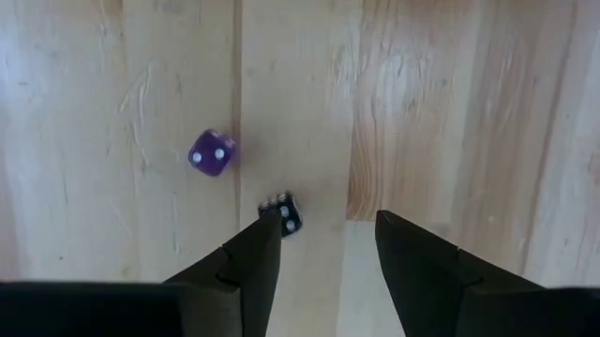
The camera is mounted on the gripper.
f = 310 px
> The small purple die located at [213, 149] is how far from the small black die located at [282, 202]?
0.03 metres
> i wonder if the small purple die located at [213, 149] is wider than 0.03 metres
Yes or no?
no
